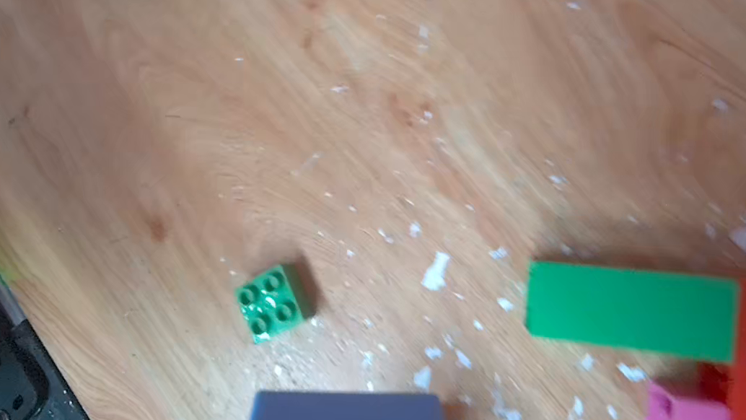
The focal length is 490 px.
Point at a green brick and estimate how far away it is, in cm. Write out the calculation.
Position in the image: (654, 311)
Edge pixels: (628, 347), (636, 271)
Span in the image = sqrt((636 - 628)**2 + (347 - 271)**2) = 76 px
True span ~ 3.0 cm
Distance = focal length * true span / span in the image = 490 * 3.0 / 76 = 19.3 cm
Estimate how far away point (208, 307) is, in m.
0.29
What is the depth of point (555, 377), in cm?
24.1
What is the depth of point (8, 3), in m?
0.34
